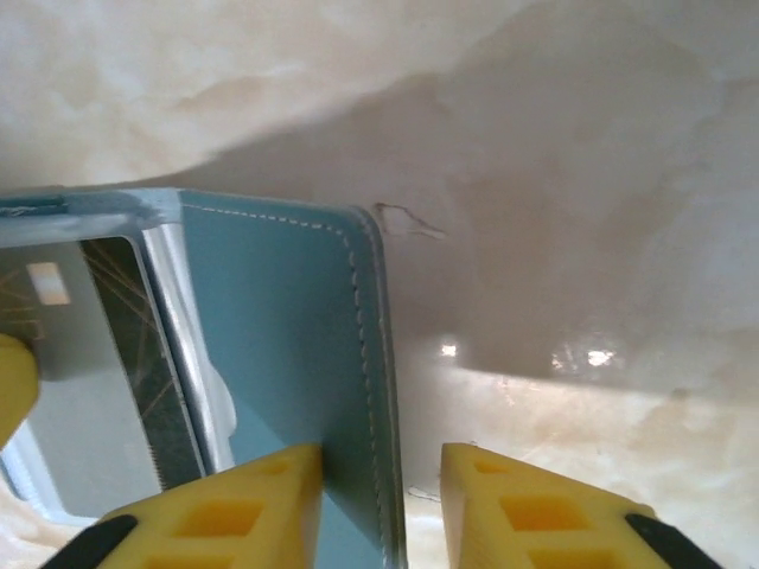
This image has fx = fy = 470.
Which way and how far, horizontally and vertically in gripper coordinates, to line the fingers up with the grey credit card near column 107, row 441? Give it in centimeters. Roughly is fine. left by 8 cm / down by 2 cm
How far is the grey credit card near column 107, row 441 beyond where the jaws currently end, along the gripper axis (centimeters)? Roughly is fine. 3 cm
